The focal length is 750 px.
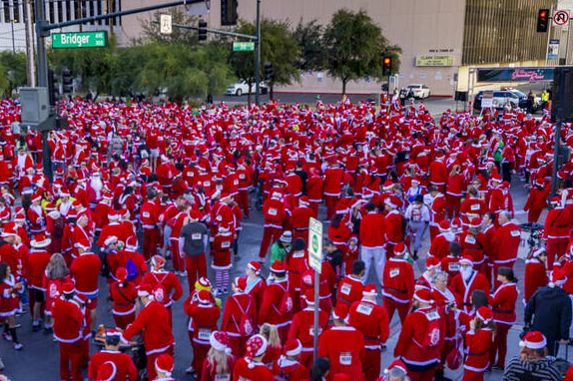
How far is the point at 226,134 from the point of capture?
27361 millimetres

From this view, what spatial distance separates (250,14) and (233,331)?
73585mm

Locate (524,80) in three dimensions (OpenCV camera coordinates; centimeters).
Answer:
(1195, -552, 4096)

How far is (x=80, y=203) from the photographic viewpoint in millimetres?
15349

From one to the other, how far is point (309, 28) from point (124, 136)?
3251cm

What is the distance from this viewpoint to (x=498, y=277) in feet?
34.9

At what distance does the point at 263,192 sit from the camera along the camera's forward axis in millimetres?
21969

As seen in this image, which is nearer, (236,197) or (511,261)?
(511,261)

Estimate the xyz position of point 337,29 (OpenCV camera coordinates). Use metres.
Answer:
(3.46, -11.32, 55.22)

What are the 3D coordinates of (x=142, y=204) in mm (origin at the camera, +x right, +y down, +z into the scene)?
(-3067, 301, 15738)

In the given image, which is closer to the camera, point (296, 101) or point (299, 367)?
point (299, 367)

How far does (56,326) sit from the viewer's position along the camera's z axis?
9350mm

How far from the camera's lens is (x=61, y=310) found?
9204 mm

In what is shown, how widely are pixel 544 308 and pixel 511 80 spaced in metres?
35.6

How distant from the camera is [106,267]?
14.6 m

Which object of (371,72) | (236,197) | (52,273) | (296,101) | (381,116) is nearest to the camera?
(52,273)

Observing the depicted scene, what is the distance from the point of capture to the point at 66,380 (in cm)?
973

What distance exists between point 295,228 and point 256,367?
848 cm

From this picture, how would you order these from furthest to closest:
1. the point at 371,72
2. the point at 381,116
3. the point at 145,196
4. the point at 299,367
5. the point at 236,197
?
1. the point at 371,72
2. the point at 381,116
3. the point at 236,197
4. the point at 145,196
5. the point at 299,367

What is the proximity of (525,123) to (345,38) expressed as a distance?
85.0 ft

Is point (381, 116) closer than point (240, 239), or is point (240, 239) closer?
point (240, 239)

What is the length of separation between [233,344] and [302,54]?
5005cm

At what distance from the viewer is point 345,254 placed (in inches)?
570
